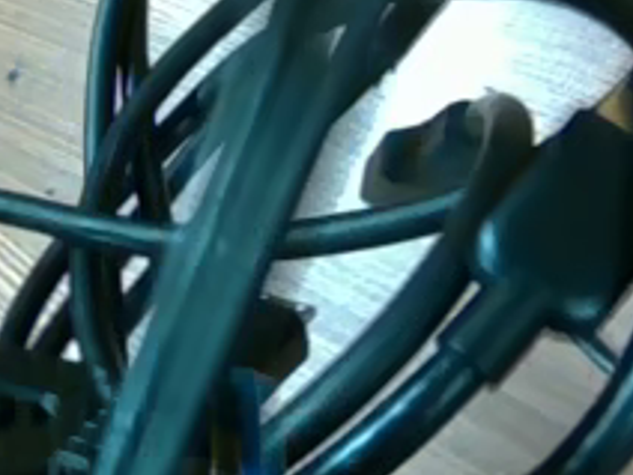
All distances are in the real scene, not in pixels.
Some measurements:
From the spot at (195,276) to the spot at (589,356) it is 24.1 cm.
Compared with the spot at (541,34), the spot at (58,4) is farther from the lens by 10.9 cm.
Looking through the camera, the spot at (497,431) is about 32.9 cm away.
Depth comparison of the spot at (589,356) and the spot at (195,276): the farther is the spot at (589,356).
